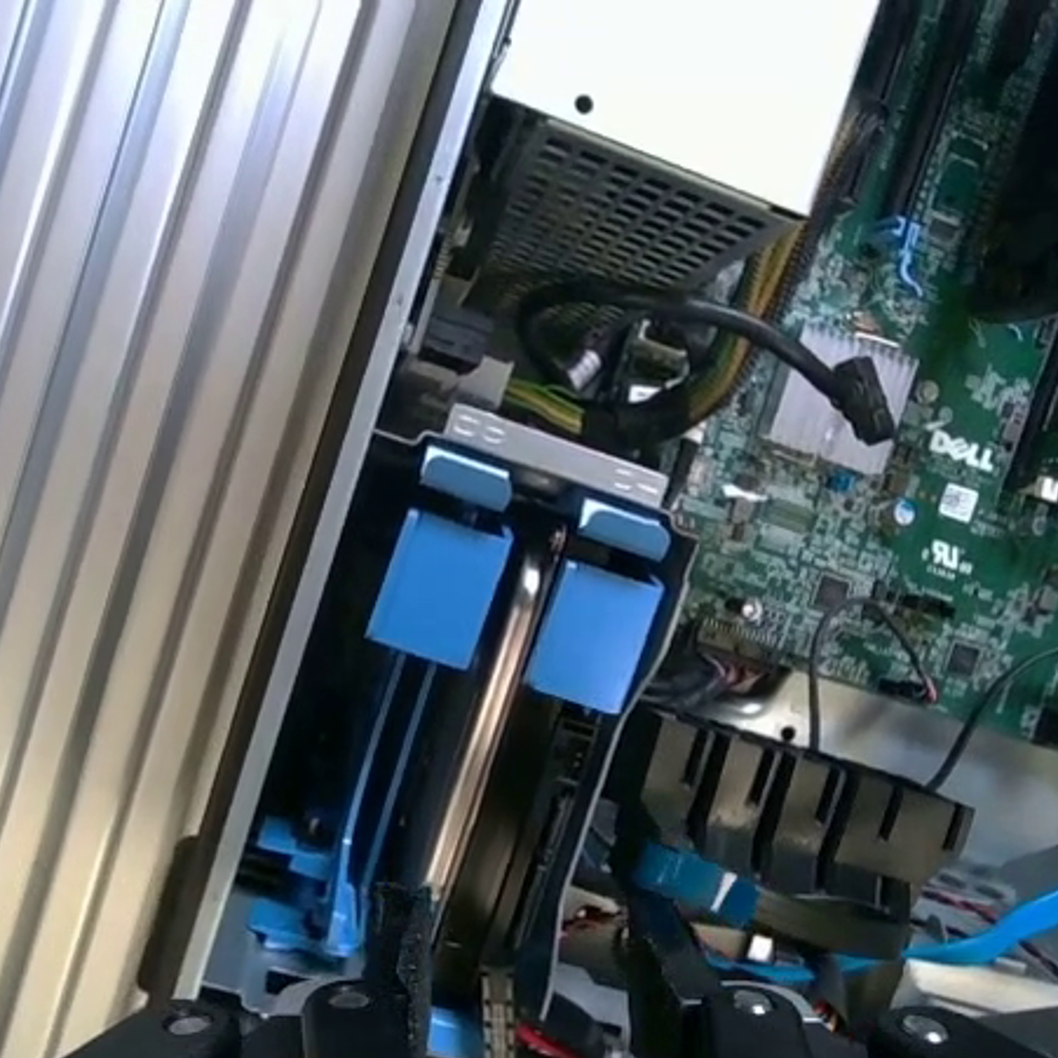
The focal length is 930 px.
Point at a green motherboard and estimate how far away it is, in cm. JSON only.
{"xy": [1000, 573], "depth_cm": 33.9}
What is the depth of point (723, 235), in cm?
18.4
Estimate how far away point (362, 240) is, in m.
0.33
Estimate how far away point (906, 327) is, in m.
0.33
